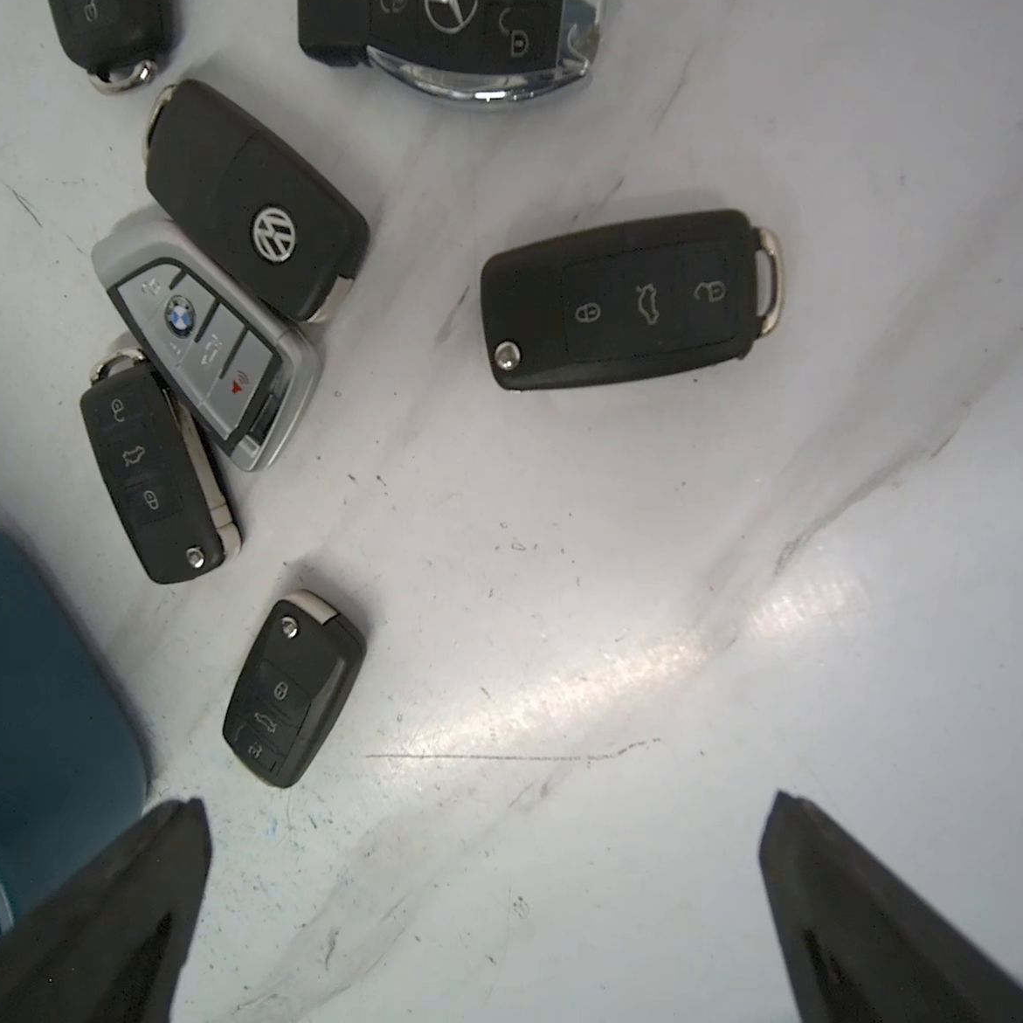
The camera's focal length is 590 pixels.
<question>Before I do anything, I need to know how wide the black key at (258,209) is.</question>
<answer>Roughly 3.5 cm</answer>
